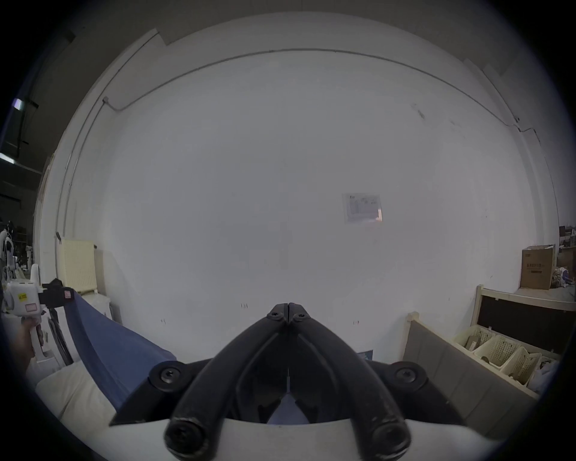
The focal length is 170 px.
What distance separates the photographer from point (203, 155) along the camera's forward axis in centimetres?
90.5

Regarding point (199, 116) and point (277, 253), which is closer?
point (277, 253)

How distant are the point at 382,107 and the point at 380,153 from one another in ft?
1.502

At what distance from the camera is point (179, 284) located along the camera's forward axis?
2.788 feet

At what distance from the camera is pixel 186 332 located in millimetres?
828

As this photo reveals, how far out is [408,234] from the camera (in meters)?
0.813

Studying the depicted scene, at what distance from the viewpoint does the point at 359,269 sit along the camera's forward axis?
2.663 ft

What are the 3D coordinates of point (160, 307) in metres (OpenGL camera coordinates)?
(-0.852, -0.510, -0.853)

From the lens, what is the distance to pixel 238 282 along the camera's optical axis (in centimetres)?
83.5

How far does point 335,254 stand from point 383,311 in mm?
440

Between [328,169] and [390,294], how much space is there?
2.523 ft

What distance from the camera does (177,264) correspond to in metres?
0.857

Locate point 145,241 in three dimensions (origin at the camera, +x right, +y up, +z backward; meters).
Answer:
(-0.962, -0.073, -0.885)

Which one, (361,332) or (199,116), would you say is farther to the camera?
(199,116)

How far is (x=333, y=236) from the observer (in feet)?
2.733

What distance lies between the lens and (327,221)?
0.841m

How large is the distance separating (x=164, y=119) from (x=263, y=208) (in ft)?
3.958

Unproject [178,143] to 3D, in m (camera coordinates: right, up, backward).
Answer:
(-0.755, 0.606, -0.925)

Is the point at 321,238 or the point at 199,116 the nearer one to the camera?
the point at 321,238

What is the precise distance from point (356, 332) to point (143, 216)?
4.984 ft

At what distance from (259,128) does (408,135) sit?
3.343 feet
